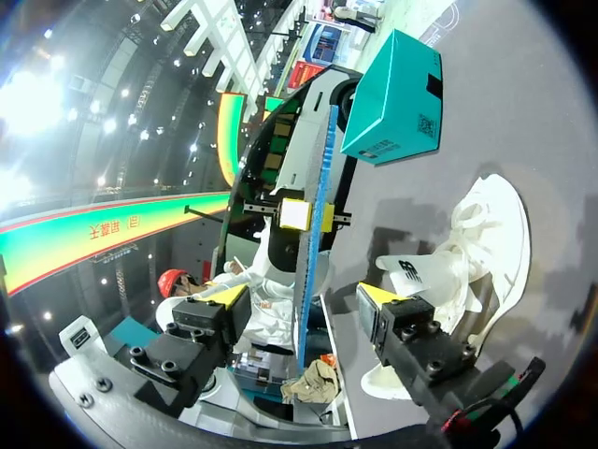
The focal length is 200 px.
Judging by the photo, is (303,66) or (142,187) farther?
(303,66)

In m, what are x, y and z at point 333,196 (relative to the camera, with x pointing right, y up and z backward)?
(0.401, 0.249, -2.668)

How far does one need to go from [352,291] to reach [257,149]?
2414mm

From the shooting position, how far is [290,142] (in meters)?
2.54

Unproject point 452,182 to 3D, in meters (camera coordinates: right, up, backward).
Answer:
(0.258, 0.056, -0.268)

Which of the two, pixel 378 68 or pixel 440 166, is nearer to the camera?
pixel 440 166

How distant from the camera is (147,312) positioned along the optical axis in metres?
4.52

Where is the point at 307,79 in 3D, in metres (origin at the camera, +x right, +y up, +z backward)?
(0.065, 2.016, -2.468)

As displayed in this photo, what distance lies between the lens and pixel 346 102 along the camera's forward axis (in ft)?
8.12

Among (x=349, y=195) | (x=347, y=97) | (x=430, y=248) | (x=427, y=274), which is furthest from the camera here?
(x=347, y=97)

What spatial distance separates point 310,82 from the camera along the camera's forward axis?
2434mm

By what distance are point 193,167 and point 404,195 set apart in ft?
21.93

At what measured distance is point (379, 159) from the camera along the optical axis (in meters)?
0.57

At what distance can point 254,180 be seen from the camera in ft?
8.67

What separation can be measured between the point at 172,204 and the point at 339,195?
212.35 inches

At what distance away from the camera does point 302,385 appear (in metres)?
1.40

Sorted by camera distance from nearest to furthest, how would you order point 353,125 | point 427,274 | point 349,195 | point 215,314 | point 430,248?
point 215,314
point 427,274
point 430,248
point 353,125
point 349,195

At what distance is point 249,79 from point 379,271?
23.274 ft

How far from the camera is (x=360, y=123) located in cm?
65.3

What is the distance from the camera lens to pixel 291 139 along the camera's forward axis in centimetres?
253.0

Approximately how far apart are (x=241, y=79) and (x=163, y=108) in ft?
9.32

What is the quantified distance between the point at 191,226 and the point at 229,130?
10.988 feet

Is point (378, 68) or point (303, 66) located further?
point (303, 66)
